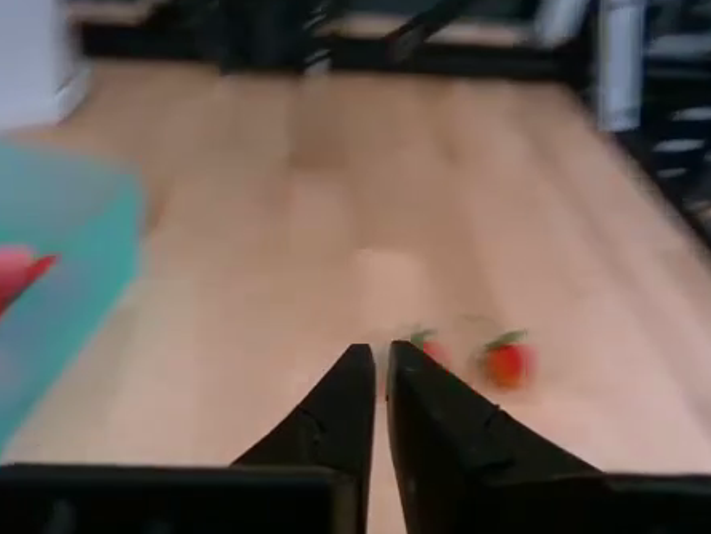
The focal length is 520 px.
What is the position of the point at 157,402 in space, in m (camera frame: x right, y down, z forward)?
(-0.108, 0.073, 0.272)

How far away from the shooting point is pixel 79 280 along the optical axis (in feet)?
0.89

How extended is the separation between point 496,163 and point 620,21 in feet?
0.80

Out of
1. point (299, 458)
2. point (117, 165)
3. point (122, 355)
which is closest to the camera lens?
point (299, 458)

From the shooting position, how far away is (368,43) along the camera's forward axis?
1.980 ft

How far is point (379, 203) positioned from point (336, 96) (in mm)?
192

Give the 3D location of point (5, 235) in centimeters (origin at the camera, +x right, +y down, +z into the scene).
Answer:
(-24.7, -2.2, 34.8)

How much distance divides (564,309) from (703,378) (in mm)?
91

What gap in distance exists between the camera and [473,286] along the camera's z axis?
37.0 centimetres

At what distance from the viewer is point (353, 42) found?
599mm

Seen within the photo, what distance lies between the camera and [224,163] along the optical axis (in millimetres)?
444

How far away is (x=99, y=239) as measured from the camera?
0.28 meters

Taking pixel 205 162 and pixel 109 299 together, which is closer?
pixel 109 299

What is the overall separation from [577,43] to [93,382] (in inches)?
24.51

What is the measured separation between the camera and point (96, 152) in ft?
1.43

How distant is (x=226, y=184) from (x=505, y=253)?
22.9cm

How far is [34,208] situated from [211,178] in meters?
0.14

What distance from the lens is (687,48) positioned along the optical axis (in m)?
0.68

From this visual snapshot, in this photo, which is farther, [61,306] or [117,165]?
[117,165]

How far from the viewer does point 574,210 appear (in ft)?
1.50

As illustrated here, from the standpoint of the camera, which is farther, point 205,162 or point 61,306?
point 205,162

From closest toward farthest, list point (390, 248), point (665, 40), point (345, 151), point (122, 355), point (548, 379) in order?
point (122, 355) < point (548, 379) < point (390, 248) < point (345, 151) < point (665, 40)

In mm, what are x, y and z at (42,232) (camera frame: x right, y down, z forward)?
(-222, -24, 352)
